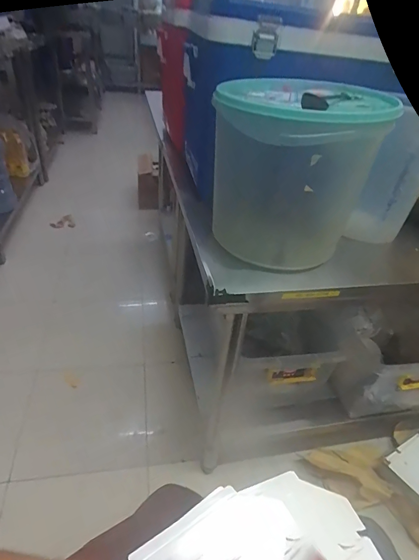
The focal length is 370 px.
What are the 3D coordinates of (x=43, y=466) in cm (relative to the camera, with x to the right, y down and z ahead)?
(-55.6, 62.3, 122.4)

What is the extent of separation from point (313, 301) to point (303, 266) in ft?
0.253

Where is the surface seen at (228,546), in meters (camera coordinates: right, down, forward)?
(0.026, 0.361, 0.497)

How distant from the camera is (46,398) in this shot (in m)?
1.388

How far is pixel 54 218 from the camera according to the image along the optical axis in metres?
2.208

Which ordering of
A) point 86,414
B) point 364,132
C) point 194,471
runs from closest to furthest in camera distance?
point 364,132 → point 194,471 → point 86,414

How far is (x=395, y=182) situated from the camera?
0.688 metres

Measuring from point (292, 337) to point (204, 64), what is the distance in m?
0.767

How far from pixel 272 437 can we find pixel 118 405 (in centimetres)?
59.1

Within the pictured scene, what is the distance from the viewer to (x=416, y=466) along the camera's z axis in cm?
107.1

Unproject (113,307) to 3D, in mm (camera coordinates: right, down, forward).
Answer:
(-429, 122, 1625)

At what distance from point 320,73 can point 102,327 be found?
125.0cm

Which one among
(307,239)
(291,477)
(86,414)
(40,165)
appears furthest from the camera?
(40,165)

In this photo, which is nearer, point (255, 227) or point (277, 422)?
point (255, 227)

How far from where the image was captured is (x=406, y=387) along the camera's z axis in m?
1.012

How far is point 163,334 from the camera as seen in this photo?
1.576 meters

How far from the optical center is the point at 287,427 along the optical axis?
3.810 feet

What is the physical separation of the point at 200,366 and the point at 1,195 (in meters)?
1.460

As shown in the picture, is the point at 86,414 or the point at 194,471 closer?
the point at 194,471

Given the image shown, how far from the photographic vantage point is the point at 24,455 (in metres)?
1.252

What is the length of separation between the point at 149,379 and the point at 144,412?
0.126 m

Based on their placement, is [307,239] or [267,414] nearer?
[307,239]

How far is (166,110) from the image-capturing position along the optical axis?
135.4 centimetres
